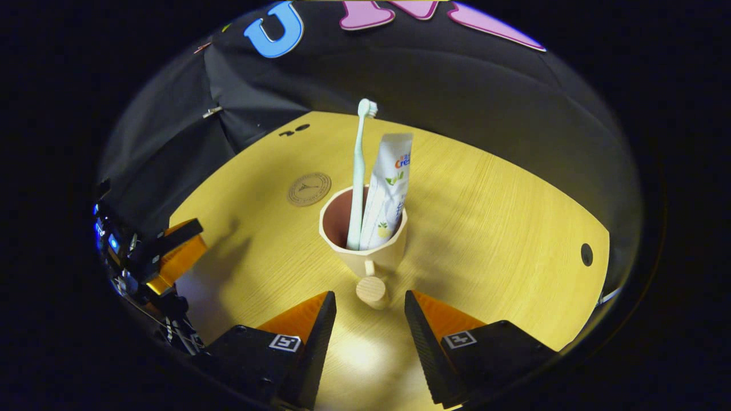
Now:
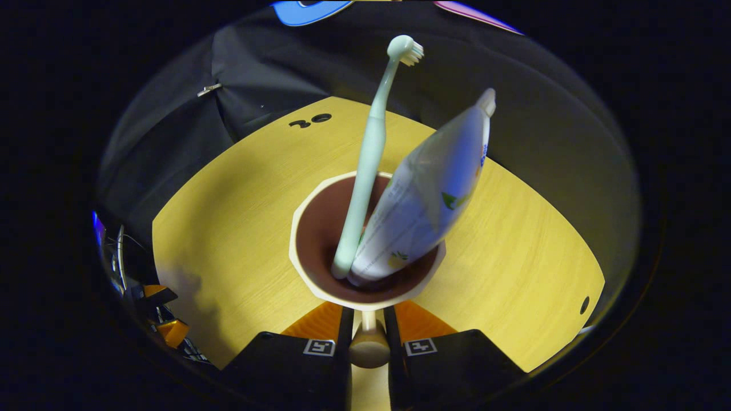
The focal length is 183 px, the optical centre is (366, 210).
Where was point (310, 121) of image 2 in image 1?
[295, 130]
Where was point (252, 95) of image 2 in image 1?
[249, 115]
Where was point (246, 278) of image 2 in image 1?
[241, 230]
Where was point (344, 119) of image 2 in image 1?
[322, 127]
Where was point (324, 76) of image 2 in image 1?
[302, 95]
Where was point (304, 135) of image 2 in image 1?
[292, 142]
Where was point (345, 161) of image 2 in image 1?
[315, 151]
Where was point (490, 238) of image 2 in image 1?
[419, 181]
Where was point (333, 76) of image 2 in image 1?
[309, 95]
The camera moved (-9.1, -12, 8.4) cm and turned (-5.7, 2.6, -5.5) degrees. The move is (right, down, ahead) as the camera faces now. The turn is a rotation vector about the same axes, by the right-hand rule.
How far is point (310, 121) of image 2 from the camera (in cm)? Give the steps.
Match in image 1: (295, 130)
Lens distortion: too large to triangulate
Depth: about 42.7 cm
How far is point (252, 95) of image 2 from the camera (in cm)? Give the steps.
Match in image 1: (249, 115)
Lens distortion: too large to triangulate
Depth: about 50.0 cm
